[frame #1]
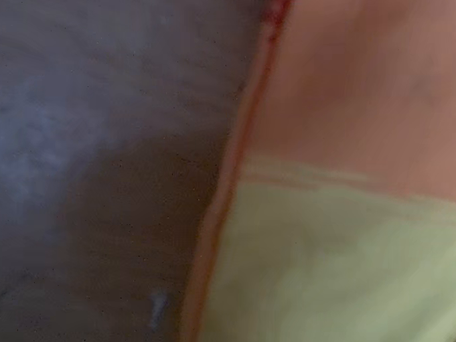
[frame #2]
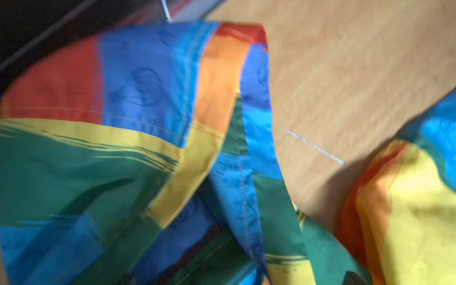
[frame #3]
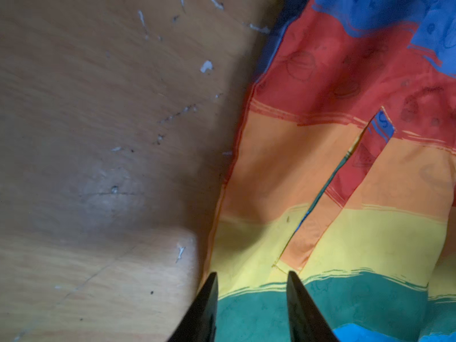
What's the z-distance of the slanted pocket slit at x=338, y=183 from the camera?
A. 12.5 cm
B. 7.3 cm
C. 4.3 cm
A

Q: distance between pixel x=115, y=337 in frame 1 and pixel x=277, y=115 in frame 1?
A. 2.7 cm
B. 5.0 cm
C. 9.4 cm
B

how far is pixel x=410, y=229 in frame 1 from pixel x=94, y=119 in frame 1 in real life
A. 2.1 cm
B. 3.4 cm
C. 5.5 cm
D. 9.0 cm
C

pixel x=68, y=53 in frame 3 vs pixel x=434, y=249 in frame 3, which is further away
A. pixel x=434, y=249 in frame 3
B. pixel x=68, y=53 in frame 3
A

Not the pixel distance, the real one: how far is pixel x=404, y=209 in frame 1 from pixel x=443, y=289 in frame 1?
2.0 cm

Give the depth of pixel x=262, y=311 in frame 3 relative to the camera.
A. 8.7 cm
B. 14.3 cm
B

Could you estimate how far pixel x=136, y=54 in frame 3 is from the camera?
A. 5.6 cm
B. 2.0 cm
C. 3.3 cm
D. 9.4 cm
D

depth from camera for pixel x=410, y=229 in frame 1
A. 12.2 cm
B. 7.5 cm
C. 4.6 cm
B

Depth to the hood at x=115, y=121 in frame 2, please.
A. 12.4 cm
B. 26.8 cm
A

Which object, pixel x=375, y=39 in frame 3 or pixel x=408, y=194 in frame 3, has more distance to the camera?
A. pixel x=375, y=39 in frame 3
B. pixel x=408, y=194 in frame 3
B

